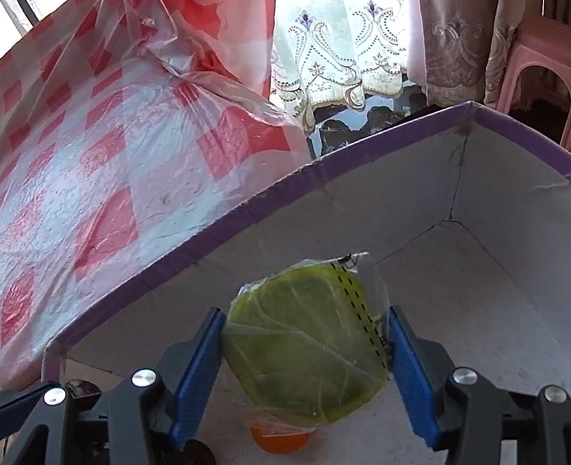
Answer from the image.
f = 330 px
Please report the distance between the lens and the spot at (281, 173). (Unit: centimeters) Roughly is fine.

18 cm

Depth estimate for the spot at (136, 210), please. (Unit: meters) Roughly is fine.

0.19 m

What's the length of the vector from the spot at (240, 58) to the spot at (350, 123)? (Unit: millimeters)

820 mm

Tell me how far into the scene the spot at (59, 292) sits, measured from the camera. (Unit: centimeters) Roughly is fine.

18 cm

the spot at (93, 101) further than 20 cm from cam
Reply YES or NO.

YES

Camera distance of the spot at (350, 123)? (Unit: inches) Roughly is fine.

41 in

